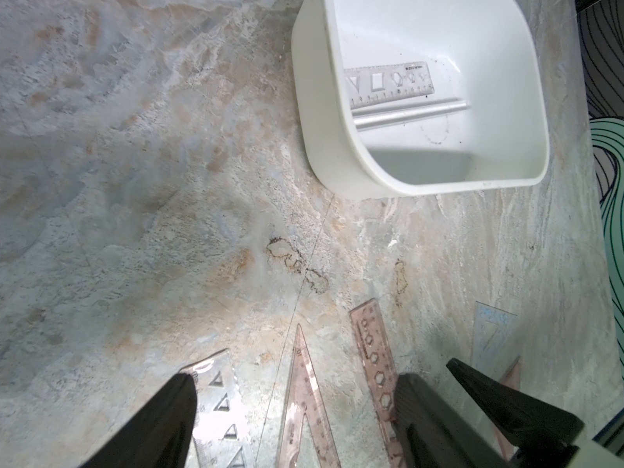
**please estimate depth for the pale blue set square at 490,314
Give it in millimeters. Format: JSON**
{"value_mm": 303}

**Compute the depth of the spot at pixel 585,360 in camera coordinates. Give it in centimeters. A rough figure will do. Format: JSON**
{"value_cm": 42}

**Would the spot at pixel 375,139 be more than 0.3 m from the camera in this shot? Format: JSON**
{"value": false}

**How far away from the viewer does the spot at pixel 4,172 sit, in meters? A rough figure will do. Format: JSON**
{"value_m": 0.11}

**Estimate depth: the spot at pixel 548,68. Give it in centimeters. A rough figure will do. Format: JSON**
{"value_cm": 45}

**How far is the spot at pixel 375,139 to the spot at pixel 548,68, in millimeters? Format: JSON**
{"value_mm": 419}

